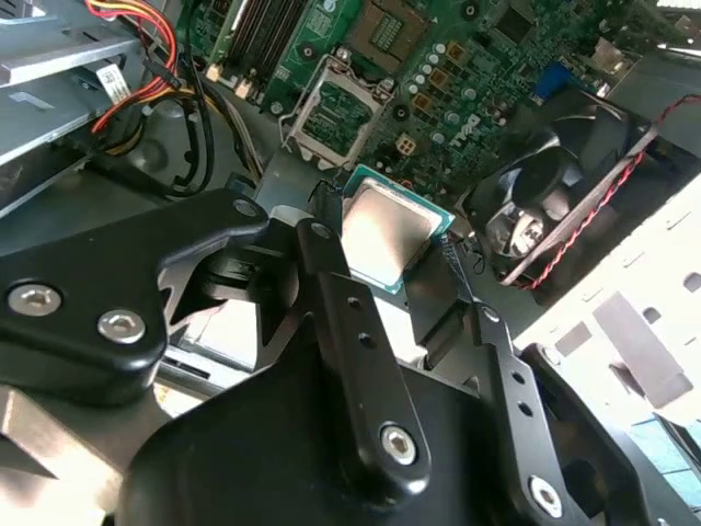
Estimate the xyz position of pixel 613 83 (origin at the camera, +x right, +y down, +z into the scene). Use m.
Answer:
(0.160, -0.107, 0.260)

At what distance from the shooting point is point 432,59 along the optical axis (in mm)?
278

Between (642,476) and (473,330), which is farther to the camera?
(473,330)

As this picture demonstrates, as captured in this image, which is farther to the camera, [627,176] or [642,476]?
[627,176]

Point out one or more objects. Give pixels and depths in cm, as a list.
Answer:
- black fan [537, 209]: 22.1 cm
- cpu [393, 225]: 14.7 cm

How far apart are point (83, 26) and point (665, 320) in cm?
51.6

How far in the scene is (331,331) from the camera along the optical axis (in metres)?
0.079

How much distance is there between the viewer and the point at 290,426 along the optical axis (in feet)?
0.214

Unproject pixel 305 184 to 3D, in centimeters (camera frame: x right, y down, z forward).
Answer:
(-2.8, -4.7, 26.9)

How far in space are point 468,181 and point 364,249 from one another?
8.09 inches

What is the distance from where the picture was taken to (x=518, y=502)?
0.065 meters

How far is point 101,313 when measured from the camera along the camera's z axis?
0.065 m

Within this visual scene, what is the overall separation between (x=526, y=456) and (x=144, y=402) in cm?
6.4

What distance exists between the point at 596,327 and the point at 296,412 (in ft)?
1.293

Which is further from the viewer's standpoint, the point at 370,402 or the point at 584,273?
the point at 584,273

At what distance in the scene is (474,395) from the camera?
0.092 meters

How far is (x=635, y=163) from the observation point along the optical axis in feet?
0.566

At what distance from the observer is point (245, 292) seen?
10.8cm
